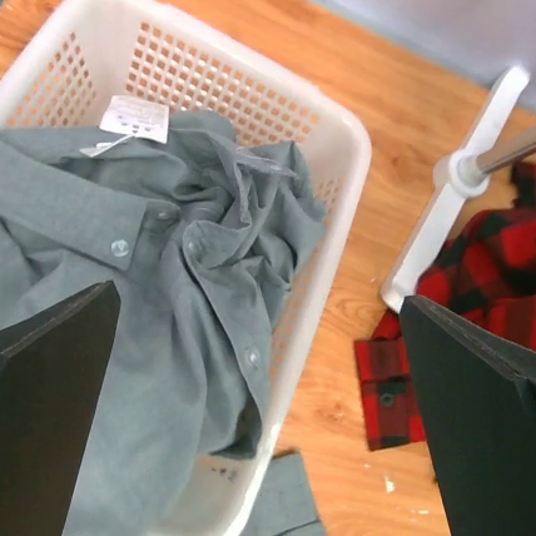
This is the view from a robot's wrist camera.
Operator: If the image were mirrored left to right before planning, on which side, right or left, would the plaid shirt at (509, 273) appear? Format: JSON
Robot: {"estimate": "left"}
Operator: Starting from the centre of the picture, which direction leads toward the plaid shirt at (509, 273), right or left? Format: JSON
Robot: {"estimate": "right"}
